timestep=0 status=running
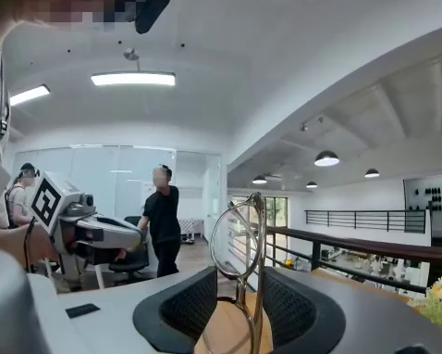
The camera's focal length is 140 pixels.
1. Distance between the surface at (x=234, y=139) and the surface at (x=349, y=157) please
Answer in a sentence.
A straight line from the surface at (x=234, y=139) to the surface at (x=349, y=157) would be 6.13m long.
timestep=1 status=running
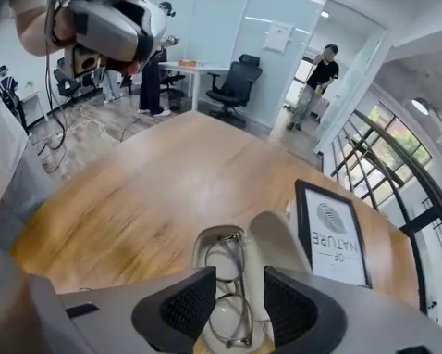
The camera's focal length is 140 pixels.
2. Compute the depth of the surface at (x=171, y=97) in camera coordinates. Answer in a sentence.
The surface at (x=171, y=97) sits 2.47m from the camera.
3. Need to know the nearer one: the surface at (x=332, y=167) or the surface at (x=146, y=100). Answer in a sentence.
Looking at the surface at (x=332, y=167) and the surface at (x=146, y=100), what sits nearer the lens is the surface at (x=332, y=167).
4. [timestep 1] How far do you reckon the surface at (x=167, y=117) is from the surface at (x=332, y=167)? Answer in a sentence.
A straight line from the surface at (x=167, y=117) to the surface at (x=332, y=167) would be 2.82m long.
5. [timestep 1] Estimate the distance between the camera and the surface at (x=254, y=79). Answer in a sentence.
The photo places the surface at (x=254, y=79) at a depth of 1.98m.
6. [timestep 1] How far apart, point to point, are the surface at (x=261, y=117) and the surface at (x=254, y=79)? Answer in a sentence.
Measured in 3D, the distance from the surface at (x=261, y=117) to the surface at (x=254, y=79) is 0.81m.
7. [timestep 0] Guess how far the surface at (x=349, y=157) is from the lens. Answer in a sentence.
The surface at (x=349, y=157) sits 5.10m from the camera.
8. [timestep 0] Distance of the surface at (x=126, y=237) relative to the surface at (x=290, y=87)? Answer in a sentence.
Measured in 3D, the distance from the surface at (x=290, y=87) to the surface at (x=126, y=237) is 1.94m.
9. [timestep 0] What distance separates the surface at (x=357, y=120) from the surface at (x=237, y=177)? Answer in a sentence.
Measured point to point, the surface at (x=357, y=120) and the surface at (x=237, y=177) are 5.09m apart.
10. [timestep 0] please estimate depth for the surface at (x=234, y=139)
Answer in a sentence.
The camera's distance to the surface at (x=234, y=139) comes out to 3.11m.
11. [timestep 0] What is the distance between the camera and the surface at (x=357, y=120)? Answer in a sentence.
The estimated depth of the surface at (x=357, y=120) from the camera is 3.08m.
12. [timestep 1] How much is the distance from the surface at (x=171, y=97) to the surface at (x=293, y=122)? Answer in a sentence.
From the surface at (x=171, y=97) to the surface at (x=293, y=122) it is 2.61m.
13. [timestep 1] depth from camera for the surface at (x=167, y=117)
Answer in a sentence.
The surface at (x=167, y=117) sits 2.25m from the camera.
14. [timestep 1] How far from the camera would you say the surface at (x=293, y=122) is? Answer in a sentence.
The surface at (x=293, y=122) has a depth from the camera of 2.90m.
